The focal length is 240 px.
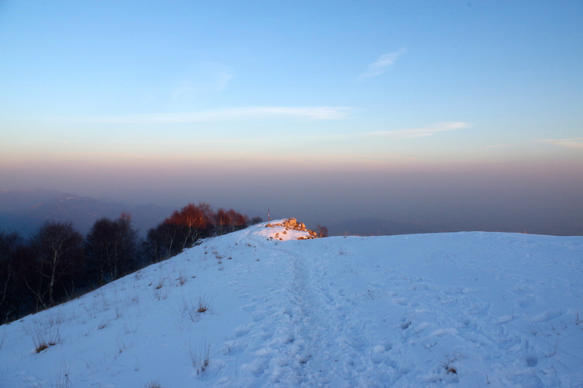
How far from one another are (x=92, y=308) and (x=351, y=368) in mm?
10838

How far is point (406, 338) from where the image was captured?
4.96m

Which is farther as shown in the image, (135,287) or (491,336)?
(135,287)

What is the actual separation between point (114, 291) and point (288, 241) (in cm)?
1423

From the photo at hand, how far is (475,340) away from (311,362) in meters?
3.12

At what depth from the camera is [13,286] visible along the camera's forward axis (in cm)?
2623

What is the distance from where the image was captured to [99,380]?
14.3ft

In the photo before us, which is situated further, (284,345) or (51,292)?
(51,292)

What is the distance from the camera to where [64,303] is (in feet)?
49.7

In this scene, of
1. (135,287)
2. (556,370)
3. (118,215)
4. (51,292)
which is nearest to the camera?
(556,370)

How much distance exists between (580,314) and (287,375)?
5540 mm

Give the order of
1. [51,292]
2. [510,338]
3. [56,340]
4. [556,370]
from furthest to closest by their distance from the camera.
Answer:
[51,292]
[56,340]
[510,338]
[556,370]

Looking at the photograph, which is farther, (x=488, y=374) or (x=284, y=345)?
(x=284, y=345)

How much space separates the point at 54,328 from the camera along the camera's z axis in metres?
7.44

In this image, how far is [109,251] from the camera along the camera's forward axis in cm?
3778

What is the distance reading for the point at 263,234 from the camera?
2802 cm

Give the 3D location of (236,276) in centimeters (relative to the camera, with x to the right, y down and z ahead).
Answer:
(-266, 398, 1141)

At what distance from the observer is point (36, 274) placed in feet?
93.6

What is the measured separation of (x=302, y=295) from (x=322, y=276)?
93.9 inches

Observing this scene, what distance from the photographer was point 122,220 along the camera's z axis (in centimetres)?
4141

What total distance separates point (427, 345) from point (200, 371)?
14.3ft

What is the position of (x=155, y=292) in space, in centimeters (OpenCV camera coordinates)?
(-574, 413, 991)

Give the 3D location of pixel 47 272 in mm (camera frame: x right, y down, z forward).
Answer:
(-30631, 9874, 29531)
